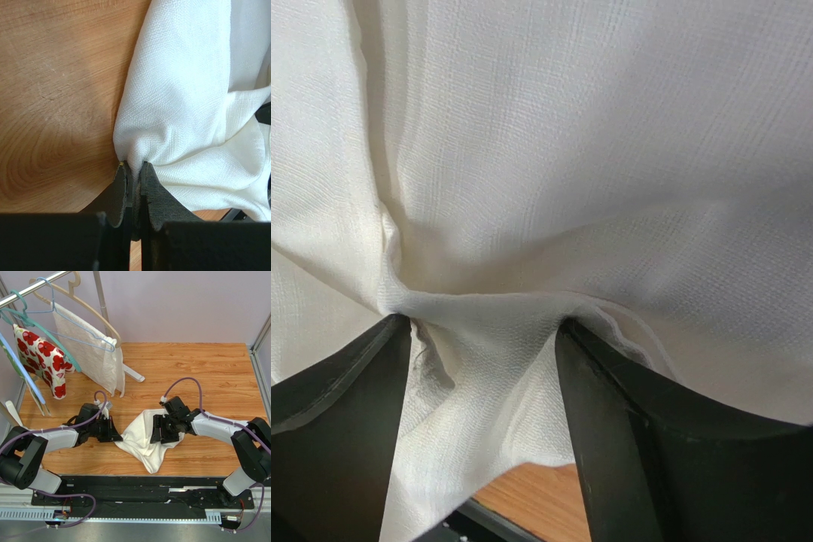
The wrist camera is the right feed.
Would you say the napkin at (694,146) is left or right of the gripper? I'd say right.
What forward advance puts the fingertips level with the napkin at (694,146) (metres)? 0.007 metres from the fingertips.
